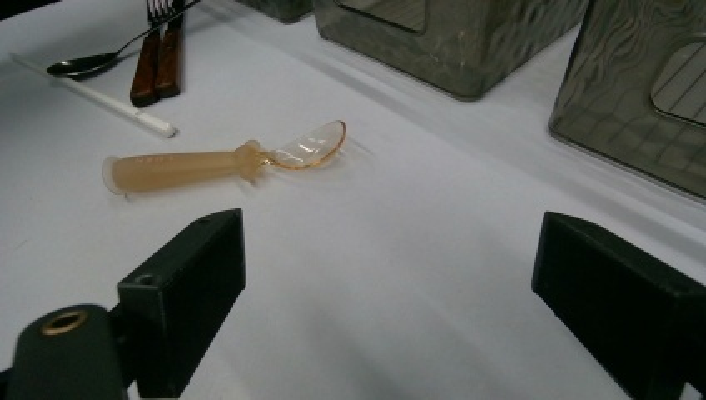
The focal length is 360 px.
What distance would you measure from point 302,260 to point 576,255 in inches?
4.21

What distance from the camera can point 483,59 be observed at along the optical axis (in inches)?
7.63

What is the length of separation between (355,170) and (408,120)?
48 mm

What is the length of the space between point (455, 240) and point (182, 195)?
14.2 centimetres

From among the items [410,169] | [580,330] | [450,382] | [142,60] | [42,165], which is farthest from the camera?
[142,60]

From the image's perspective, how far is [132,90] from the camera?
25.3 cm

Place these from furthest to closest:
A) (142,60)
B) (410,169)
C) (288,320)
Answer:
1. (142,60)
2. (410,169)
3. (288,320)

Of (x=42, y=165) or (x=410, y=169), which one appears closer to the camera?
(x=410, y=169)

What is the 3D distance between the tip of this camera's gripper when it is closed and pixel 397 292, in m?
0.042

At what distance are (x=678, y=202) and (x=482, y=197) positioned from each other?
3.09 inches

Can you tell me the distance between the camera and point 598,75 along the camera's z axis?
0.505ft

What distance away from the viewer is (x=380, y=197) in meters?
0.175

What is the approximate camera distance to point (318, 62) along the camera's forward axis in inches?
10.32

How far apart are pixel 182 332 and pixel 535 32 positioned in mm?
240

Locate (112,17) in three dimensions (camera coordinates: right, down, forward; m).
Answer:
(-0.249, -0.191, 0.373)

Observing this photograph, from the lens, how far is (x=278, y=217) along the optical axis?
6.90 inches

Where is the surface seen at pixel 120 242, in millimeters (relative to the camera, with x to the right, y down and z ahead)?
(-115, 21, 178)

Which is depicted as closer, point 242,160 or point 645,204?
point 645,204

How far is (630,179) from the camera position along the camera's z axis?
0.530 feet

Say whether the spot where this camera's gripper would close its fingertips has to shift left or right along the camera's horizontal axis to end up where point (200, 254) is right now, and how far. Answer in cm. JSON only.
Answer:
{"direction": "left", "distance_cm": 3.9}

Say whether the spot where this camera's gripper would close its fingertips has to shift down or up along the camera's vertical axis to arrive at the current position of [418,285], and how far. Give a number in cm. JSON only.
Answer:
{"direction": "down", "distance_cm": 2.5}

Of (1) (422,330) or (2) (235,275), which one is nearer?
(2) (235,275)

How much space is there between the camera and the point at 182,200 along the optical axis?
0.191m

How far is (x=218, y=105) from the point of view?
0.799 feet

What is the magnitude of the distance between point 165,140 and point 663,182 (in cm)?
26.5

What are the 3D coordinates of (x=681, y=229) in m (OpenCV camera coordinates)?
(0.131, 0.011, 0.143)

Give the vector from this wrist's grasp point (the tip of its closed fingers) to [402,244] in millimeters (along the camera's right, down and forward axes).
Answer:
(13, 10, 44)
